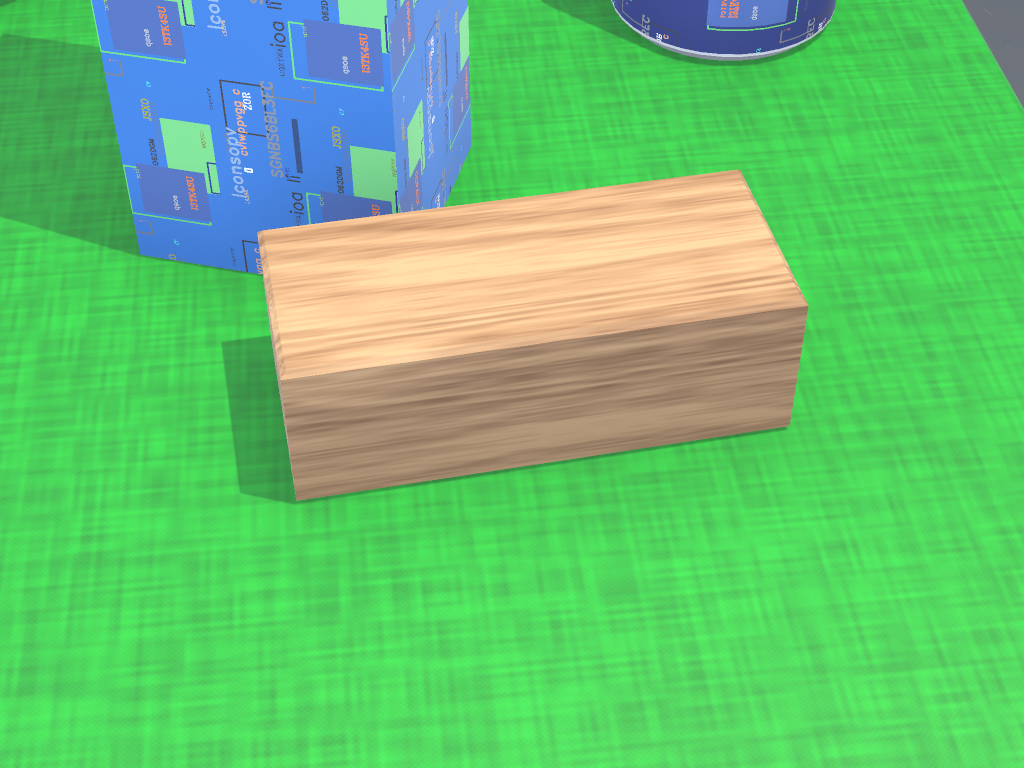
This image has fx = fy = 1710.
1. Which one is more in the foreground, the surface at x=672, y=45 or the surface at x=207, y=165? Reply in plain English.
The surface at x=207, y=165 is closest.
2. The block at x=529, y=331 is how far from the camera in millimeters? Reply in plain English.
386 millimeters.
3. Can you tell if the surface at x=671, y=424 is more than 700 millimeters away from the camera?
no
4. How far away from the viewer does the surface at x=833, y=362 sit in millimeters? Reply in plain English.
I'd say 441 millimeters.
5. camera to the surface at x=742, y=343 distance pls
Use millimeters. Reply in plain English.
That's 399 millimeters.
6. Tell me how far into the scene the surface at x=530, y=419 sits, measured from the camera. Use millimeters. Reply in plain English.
I'd say 402 millimeters.
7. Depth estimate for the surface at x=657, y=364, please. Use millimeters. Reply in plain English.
398 millimeters or so.
